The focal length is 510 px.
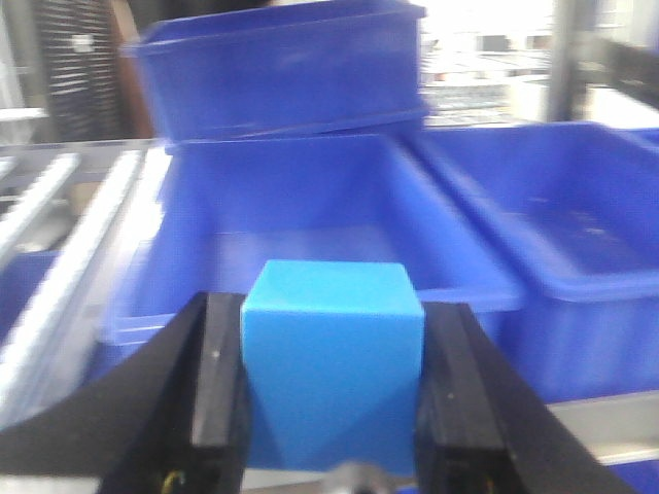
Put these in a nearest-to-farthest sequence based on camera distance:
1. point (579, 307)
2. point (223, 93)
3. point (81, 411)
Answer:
1. point (81, 411)
2. point (579, 307)
3. point (223, 93)

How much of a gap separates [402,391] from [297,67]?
73.1 cm

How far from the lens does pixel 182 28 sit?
2.903 feet

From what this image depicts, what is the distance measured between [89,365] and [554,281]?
1.594ft

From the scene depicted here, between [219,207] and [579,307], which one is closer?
[579,307]

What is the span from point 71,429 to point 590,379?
560 millimetres

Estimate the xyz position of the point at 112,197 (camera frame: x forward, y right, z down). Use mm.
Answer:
(1007, -400, -54)

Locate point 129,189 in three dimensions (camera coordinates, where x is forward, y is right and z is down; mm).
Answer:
(1072, -392, -73)

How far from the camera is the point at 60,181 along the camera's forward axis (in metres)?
1.095

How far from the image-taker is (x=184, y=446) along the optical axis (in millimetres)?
84

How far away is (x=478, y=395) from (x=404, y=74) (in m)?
0.777

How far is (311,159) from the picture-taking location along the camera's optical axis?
32.09 inches

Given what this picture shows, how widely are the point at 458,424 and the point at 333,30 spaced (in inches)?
29.51

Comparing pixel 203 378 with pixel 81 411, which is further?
pixel 203 378

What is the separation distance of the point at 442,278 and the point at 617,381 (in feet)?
0.661

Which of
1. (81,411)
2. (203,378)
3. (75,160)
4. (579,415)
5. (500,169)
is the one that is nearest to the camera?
(81,411)

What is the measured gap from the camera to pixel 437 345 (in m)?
0.097

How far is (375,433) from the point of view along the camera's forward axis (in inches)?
4.19

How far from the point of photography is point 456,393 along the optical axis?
0.083 m

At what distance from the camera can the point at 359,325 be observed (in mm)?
97

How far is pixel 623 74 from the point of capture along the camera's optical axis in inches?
42.37

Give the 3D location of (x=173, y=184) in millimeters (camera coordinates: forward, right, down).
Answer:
(659, -184, -51)
